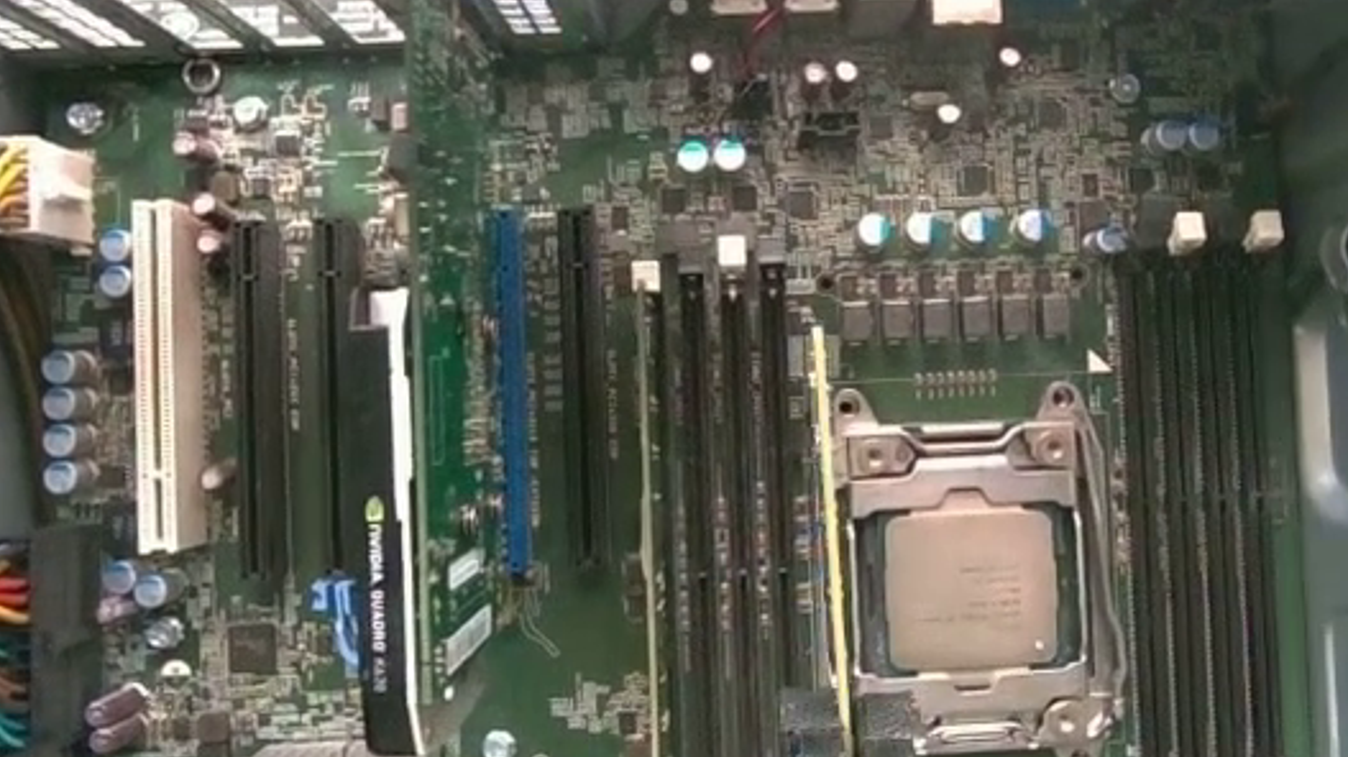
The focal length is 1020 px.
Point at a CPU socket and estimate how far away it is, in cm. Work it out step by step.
Pixel: (983, 609)
Edges: (968, 425), (997, 751)
Size in the image = √((997 − 968)² + (751 − 425)²) = 327 px
Actual size ≈ 8.3 cm
Distance = focal length × actual size ÷ size in the image = 1020 × 8.3 ÷ 327 = 25.9 cm
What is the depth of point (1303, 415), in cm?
26.8
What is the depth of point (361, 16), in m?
0.24
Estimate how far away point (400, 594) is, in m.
0.19
